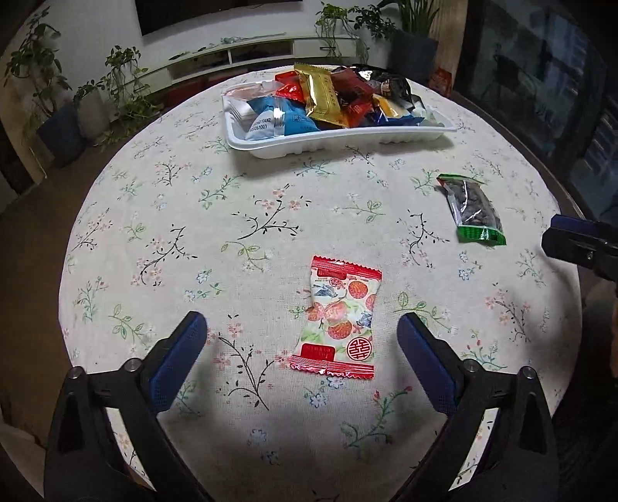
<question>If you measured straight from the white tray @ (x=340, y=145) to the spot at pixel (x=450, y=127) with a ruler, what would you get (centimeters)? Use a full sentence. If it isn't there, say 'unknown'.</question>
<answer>Measured in 3D, the distance from the white tray @ (x=340, y=145) to the spot at pixel (x=450, y=127) is 15.5 cm.</answer>
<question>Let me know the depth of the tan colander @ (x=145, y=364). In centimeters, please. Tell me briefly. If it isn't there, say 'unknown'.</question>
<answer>unknown</answer>
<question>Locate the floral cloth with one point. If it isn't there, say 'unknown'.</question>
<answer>(x=270, y=216)</answer>
